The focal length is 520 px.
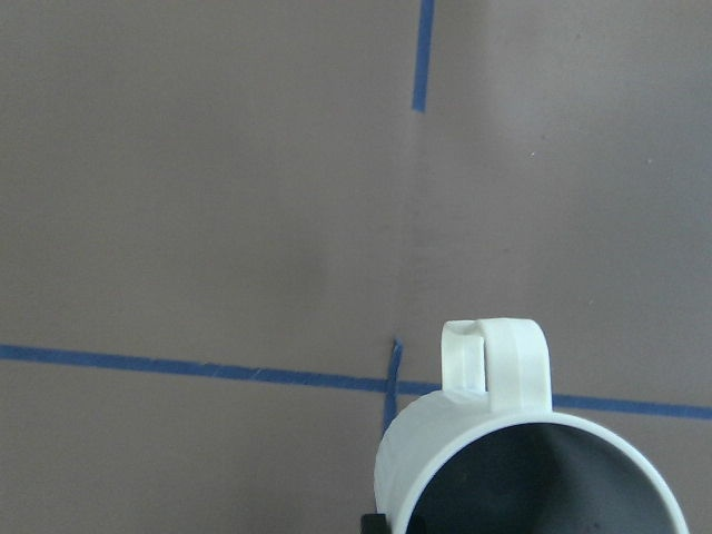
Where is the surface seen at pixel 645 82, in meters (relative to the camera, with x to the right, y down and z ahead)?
(0.227, -0.147, 0.404)

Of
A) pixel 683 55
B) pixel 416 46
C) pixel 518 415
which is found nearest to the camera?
pixel 518 415

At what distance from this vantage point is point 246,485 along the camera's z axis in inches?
14.19

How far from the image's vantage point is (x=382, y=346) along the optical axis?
1.229 feet

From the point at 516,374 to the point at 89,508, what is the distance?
0.31 metres

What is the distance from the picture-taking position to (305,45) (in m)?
0.37

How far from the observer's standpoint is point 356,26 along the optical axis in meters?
0.38

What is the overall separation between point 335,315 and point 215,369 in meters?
0.09

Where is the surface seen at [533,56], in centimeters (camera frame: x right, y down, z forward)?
(13.4, -16.3, 39.3)

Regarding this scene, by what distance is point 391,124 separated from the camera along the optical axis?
1.242 ft

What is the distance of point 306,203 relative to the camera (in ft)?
1.22

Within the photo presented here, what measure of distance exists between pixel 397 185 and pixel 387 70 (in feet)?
0.28

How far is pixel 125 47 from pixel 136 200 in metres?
0.11

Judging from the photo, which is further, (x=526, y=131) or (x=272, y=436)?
(x=526, y=131)

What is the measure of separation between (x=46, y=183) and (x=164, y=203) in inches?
3.08

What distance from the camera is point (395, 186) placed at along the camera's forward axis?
378mm

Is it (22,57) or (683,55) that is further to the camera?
(683,55)

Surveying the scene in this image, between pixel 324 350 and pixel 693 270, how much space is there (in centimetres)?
29.6

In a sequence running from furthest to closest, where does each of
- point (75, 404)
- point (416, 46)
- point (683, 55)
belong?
point (683, 55), point (416, 46), point (75, 404)

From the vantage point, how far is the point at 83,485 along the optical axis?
0.35 m

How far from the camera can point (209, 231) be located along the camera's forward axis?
362 millimetres

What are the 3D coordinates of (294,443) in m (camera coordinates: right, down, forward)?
(-0.044, 0.122, 0.365)

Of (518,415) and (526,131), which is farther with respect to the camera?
(526,131)
